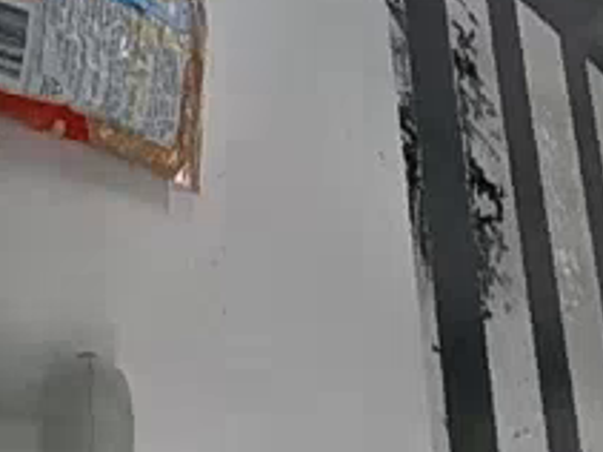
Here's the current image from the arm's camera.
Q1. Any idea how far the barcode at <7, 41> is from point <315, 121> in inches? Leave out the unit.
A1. 10.5

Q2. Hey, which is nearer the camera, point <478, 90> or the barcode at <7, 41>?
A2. barcode at <7, 41>

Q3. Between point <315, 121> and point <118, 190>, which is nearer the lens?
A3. point <118, 190>

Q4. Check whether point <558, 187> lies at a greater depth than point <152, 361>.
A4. Yes.

